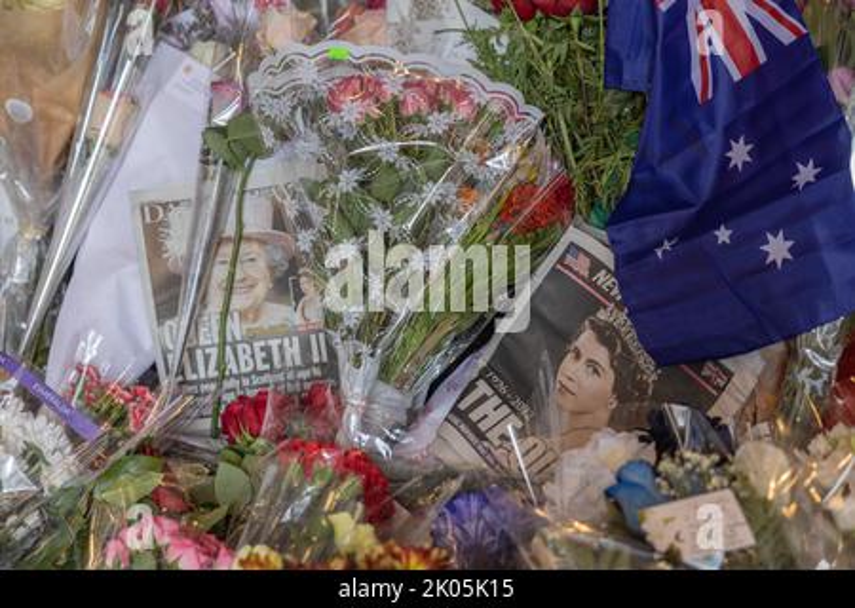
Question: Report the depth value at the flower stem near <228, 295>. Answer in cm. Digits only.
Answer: 193.1

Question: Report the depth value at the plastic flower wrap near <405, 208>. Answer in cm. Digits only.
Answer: 182.2

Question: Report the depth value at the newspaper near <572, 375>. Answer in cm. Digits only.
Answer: 187.4

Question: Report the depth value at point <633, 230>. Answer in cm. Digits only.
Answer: 185.6

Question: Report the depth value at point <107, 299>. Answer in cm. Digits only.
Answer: 196.2

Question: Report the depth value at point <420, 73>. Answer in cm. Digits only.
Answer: 182.0

